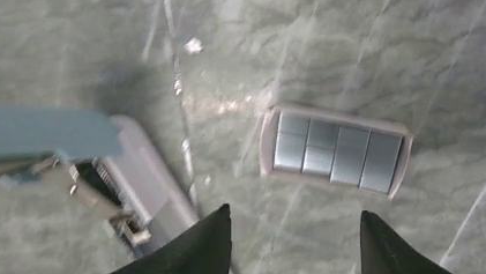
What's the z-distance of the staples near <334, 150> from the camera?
19.2 cm

